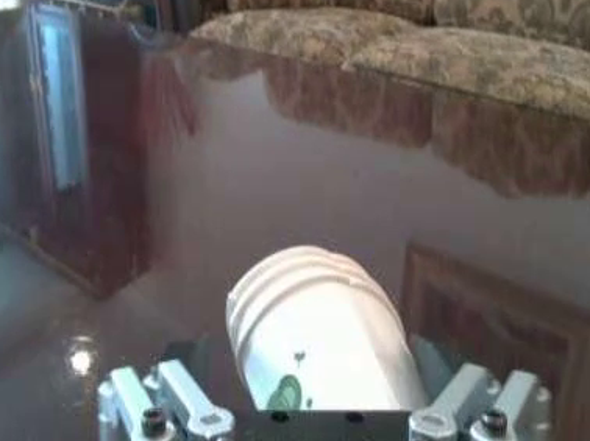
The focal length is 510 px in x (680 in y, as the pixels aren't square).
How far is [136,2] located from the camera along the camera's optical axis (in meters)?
1.669

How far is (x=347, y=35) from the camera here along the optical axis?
4.450ft

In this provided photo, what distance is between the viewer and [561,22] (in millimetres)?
1425

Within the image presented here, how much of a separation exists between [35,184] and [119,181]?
7.1 centimetres

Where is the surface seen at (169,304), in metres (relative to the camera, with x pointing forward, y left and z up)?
(0.310, 0.077, -0.038)

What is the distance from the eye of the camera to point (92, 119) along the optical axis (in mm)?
583

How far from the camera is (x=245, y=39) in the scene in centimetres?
136.4

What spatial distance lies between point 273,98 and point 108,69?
0.281 meters

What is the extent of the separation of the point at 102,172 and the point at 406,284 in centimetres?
28.7

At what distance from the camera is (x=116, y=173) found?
46.1cm

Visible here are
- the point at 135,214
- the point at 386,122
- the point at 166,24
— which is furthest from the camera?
the point at 166,24

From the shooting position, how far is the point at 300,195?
0.448 metres

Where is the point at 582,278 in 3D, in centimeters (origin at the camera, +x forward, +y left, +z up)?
(36.8, -20.5, -3.1)

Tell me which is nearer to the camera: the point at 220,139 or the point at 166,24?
the point at 220,139

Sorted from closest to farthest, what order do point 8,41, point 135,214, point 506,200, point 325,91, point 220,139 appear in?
1. point 135,214
2. point 506,200
3. point 220,139
4. point 325,91
5. point 8,41

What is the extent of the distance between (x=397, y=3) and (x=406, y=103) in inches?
41.22

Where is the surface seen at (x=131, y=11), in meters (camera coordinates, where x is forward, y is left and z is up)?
(1.652, 0.546, 0.525)

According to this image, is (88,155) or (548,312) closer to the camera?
(548,312)

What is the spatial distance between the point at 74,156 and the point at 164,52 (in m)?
0.461

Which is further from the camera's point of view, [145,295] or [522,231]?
[522,231]

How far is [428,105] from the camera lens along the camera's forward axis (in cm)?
72.9

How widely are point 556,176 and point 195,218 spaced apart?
0.374 metres

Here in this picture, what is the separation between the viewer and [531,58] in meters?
1.153
